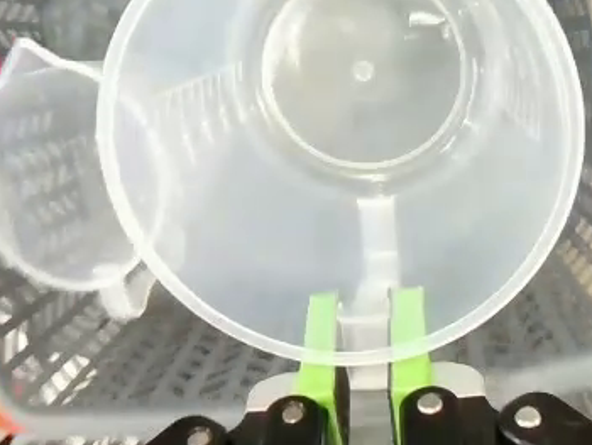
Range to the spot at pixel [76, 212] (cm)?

about 29cm

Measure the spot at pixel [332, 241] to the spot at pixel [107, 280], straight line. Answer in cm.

about 11cm

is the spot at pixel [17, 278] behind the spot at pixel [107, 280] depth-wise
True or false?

true

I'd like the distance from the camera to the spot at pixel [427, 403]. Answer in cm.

about 11cm

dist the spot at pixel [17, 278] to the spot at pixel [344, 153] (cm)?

about 19cm

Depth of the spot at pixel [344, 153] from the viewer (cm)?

about 22cm

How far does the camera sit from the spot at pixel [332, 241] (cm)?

about 18cm

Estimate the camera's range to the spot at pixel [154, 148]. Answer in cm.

about 13cm

